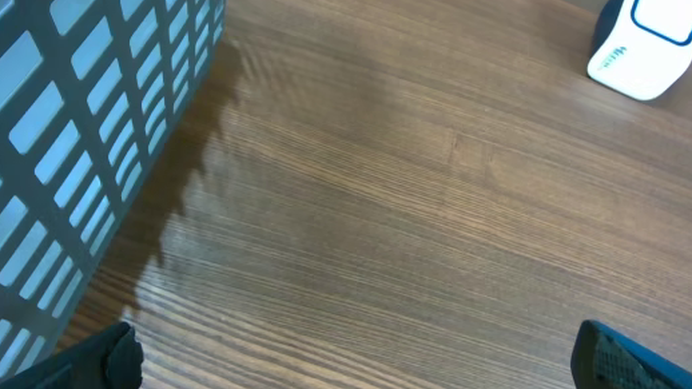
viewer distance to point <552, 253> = 36.5 cm
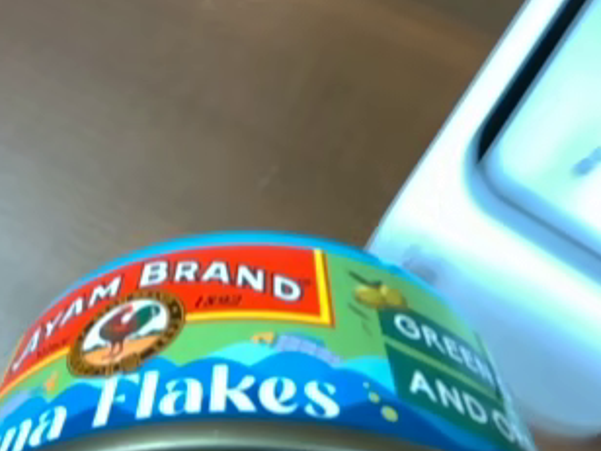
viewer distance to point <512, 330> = 18.3 cm
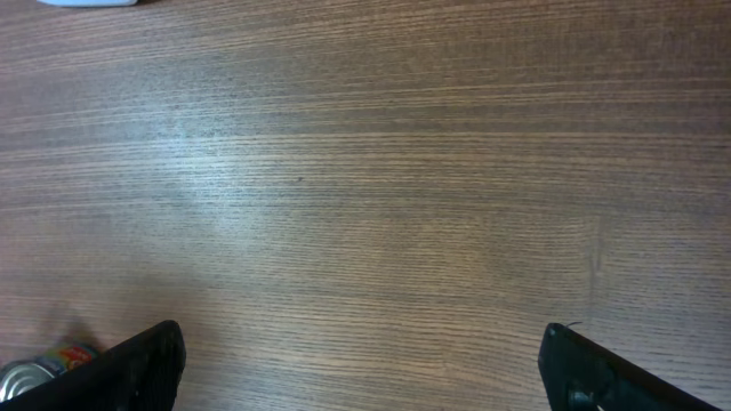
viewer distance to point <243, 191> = 23.9 cm
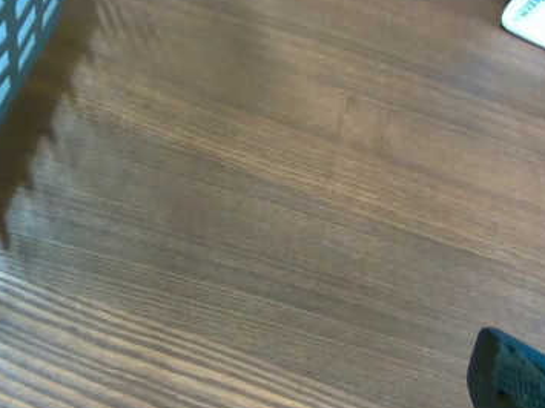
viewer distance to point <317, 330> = 31.9 cm
